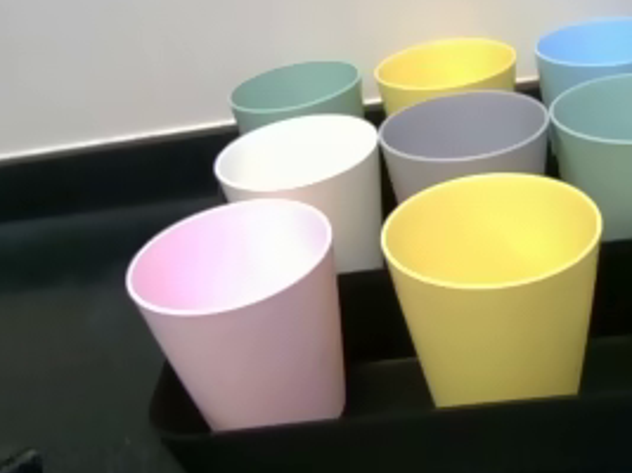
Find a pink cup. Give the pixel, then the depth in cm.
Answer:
(242,310), 25.8 cm

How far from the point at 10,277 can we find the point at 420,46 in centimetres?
30.4

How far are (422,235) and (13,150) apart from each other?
37.6 cm

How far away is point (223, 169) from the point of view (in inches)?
14.61

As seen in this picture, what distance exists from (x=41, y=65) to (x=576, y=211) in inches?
15.56

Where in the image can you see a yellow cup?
(493, 284)

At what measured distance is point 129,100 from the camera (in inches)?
21.33

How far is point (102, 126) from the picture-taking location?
553mm

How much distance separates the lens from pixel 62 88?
21.31 inches

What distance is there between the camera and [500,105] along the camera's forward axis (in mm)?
375

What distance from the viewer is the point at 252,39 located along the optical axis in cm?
51.3

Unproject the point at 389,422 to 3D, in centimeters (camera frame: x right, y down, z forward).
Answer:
(2.6, 6.5, 26.5)

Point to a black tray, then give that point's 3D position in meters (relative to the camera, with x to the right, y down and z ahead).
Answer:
[531,441], at (0.077, 0.073, 0.266)

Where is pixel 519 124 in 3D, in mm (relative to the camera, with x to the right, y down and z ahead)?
(99, -54, 368)

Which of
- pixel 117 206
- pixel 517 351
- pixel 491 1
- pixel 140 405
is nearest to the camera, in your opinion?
pixel 517 351

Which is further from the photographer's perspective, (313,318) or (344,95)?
(344,95)

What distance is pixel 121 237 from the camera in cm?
52.5

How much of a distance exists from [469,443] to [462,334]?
4.2 cm

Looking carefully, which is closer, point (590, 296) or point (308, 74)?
point (590, 296)

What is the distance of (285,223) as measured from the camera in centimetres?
31.7
